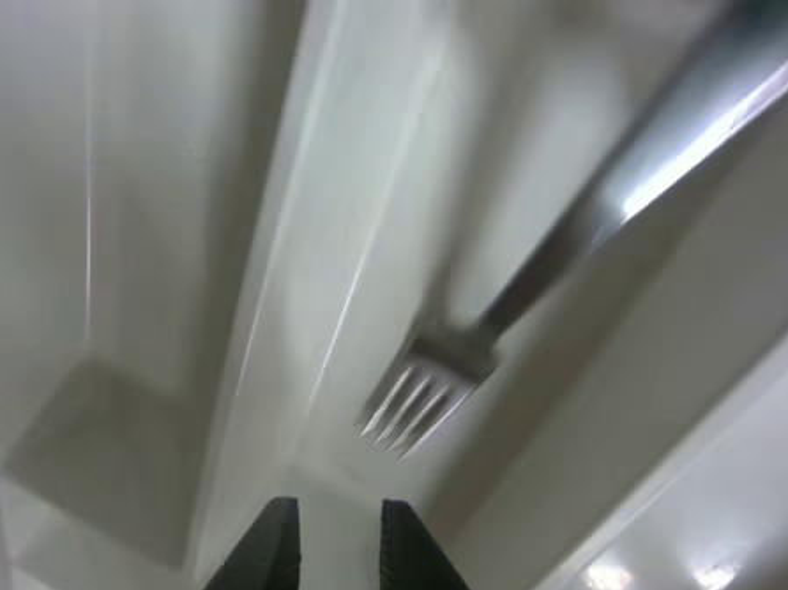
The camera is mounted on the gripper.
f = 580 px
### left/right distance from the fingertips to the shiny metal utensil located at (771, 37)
About 88 mm right.

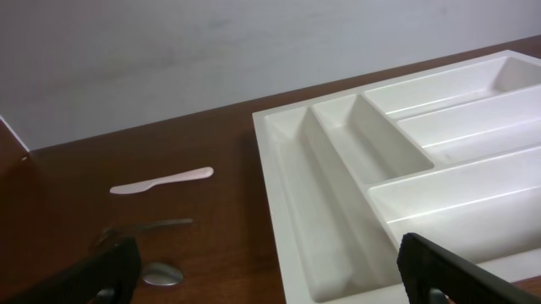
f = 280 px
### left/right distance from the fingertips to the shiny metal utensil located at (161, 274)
About 113 mm left.

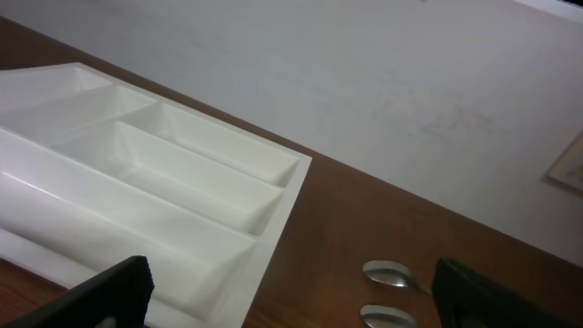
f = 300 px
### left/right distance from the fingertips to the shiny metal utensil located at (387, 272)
About 123 mm right.

